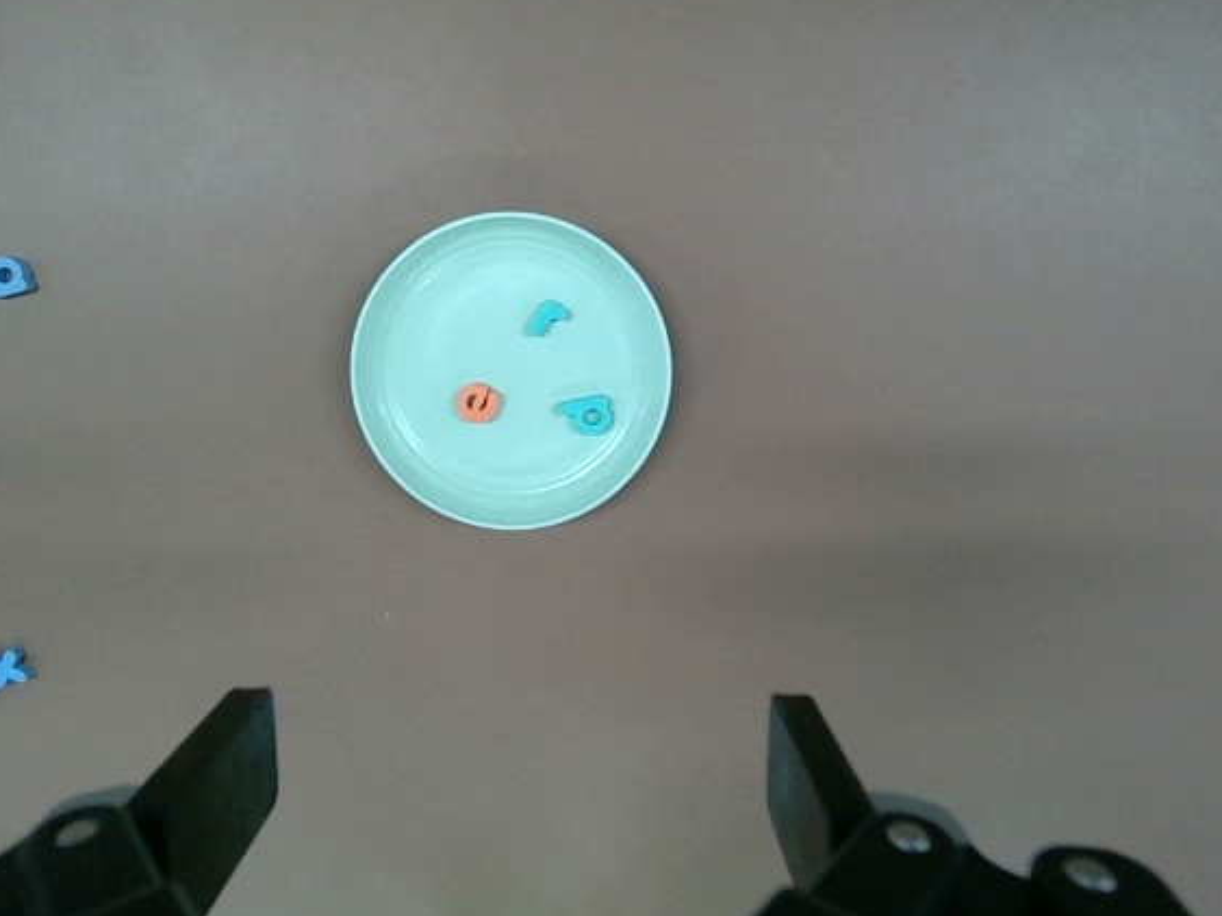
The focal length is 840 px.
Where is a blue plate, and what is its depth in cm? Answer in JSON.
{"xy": [519, 304], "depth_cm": 53.4}
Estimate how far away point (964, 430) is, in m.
0.556
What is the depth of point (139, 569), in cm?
56.8
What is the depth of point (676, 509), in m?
0.564
